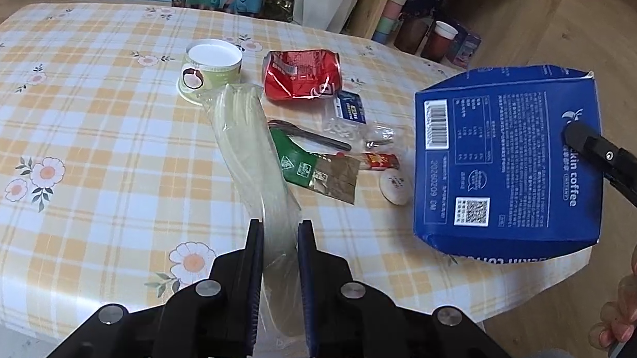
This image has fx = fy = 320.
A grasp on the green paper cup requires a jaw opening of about 7.2cm.
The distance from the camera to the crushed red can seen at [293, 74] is 40.9cm.
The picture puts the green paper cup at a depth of 35.9cm.
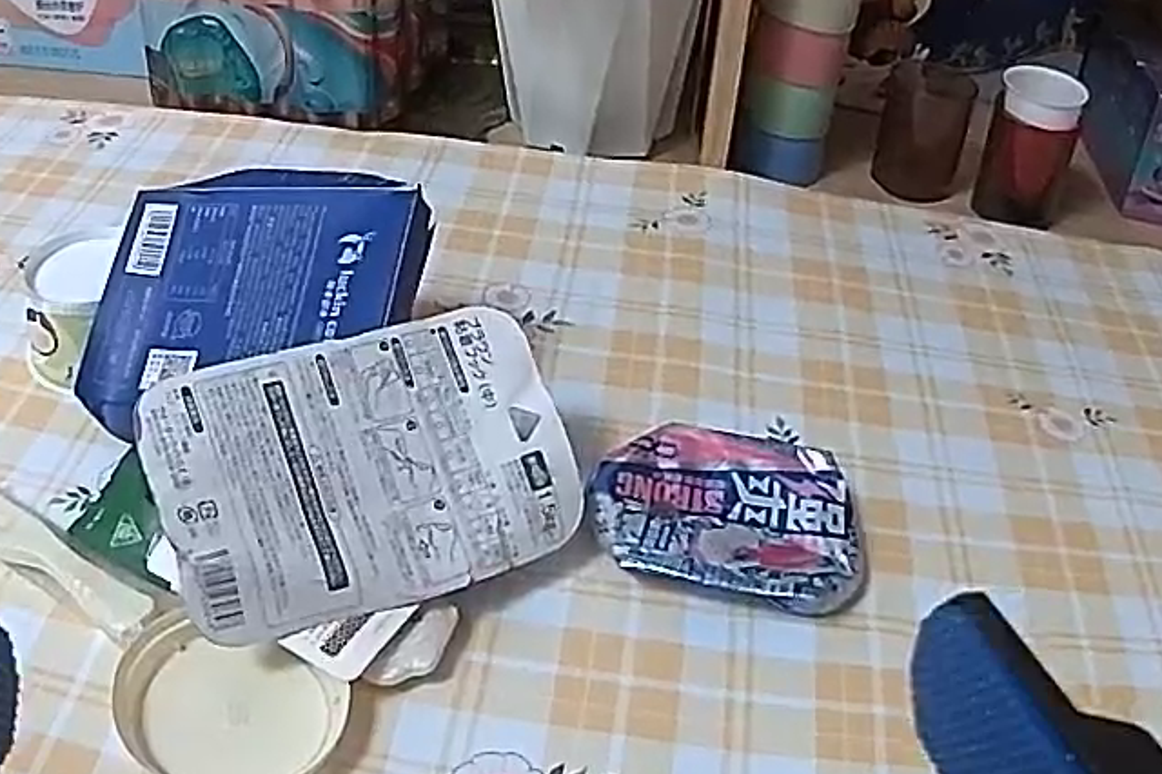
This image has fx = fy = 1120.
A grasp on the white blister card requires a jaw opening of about 10.6cm.
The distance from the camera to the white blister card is 43.6cm.
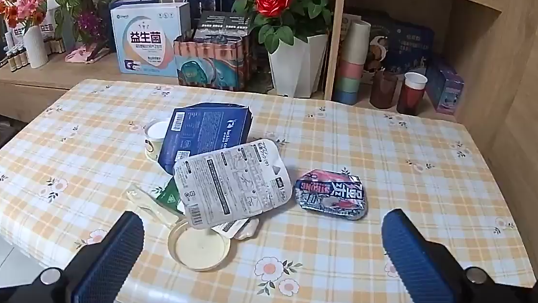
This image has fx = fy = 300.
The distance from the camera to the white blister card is 44.4cm.
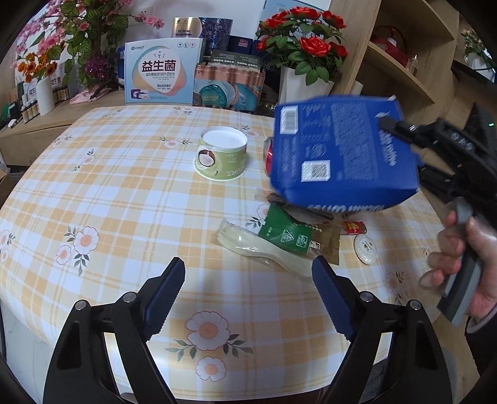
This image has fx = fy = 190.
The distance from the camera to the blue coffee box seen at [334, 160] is 16.7cm.
